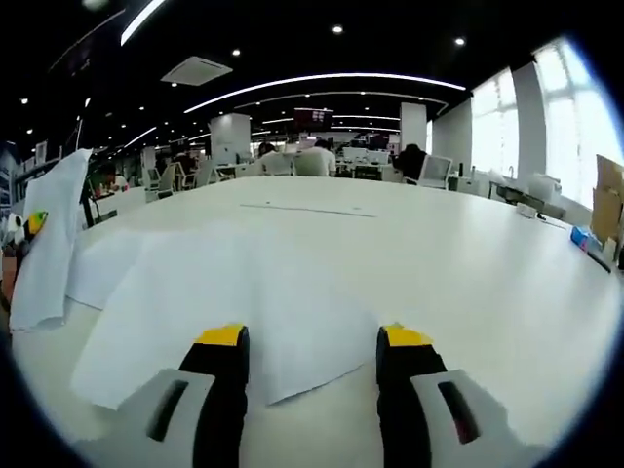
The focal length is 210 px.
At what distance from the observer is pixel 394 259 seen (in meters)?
0.21

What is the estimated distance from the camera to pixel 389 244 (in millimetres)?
247

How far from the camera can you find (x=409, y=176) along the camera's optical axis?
233.1 centimetres

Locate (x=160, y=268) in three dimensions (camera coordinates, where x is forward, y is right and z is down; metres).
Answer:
(0.184, -0.171, 0.036)

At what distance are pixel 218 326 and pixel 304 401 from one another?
0.08 m

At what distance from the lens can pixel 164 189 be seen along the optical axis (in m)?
2.30

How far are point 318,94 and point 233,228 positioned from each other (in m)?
5.40

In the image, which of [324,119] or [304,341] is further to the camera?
[324,119]

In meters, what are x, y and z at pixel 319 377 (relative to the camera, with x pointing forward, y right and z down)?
(0.091, 0.004, 0.075)

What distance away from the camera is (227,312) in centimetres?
13.6

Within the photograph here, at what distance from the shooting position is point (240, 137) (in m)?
4.93

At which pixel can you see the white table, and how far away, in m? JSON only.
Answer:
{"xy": [468, 262], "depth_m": 0.194}

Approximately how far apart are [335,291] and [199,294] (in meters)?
0.12

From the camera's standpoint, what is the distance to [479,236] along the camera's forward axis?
0.27m

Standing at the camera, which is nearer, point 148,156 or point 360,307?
point 360,307

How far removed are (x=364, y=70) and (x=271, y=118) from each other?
286.0 centimetres

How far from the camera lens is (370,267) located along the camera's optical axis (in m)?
0.20

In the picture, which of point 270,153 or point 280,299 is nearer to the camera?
point 280,299
